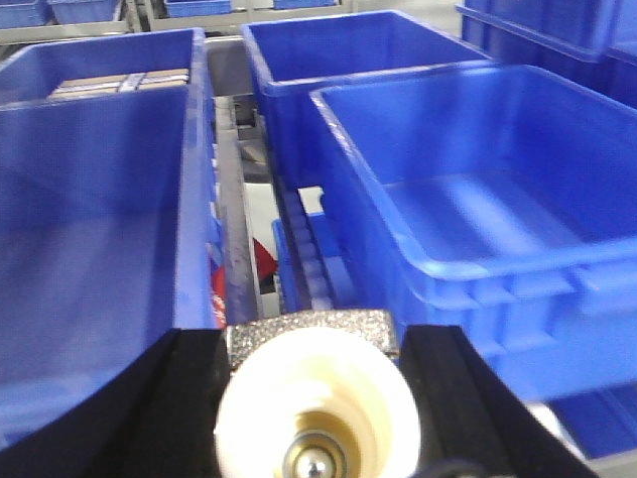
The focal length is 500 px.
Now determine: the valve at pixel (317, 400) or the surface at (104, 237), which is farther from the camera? the surface at (104, 237)
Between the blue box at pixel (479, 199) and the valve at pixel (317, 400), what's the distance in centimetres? approximately 65.5 centimeters
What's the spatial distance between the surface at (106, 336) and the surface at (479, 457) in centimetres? approximately 50.6 centimeters
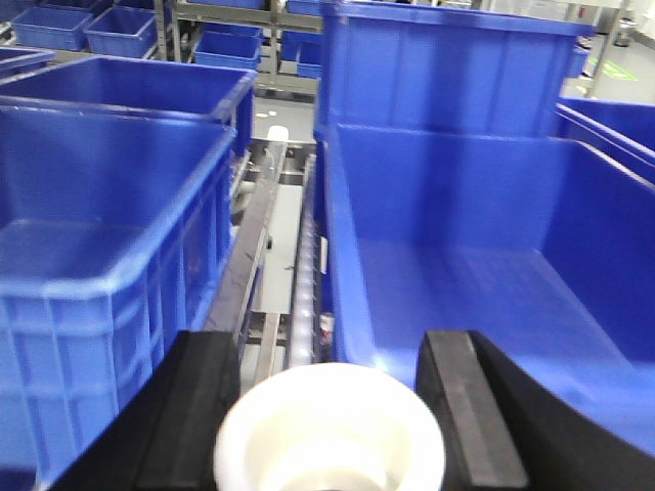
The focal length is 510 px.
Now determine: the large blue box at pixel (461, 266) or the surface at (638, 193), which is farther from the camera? the large blue box at pixel (461, 266)
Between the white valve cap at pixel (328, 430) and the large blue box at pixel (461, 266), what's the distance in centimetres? approximately 63.7 centimeters
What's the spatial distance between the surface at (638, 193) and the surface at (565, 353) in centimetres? approximately 19.8 centimeters
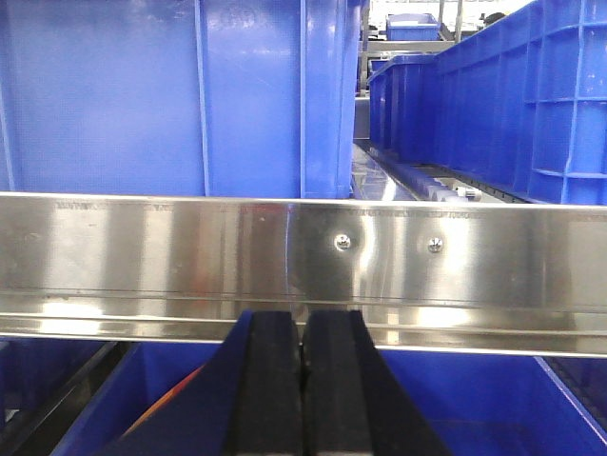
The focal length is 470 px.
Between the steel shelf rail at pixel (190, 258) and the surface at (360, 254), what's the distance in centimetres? approximately 10.7 centimeters
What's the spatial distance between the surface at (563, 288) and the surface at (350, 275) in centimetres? approximately 12.9 centimeters
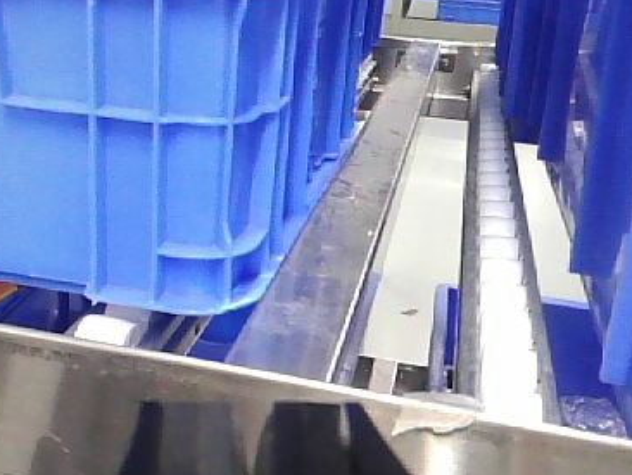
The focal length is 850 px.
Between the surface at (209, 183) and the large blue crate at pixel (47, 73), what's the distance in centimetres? approximately 7.8 centimeters
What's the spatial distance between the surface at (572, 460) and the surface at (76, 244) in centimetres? approximately 21.2 centimeters
